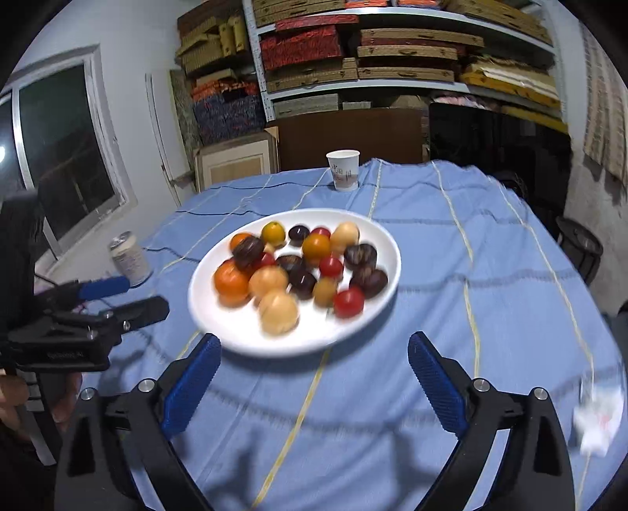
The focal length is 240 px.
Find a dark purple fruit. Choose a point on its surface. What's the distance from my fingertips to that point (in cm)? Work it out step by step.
Where the fingertips would meet: at (317, 334), depth ≈ 12.9 cm
Dark purple fruit: at (369, 279), depth ≈ 24.1 cm
Ahead = object depth − fingertip depth = 24.1 − 12.9 = 11.2 cm
Right of the fingertips ≈ 5.3 cm
Down from the fingertips ≈ -2.5 cm
Straight-line distance = √(ahead² + right² + down²) = √(11.2² + 5.3² + (-2.5)²) = 12.6 cm
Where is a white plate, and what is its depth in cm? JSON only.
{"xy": [236, 327], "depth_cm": 24.6}
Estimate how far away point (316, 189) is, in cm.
54.8
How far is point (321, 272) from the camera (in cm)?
27.4
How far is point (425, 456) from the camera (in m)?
0.12
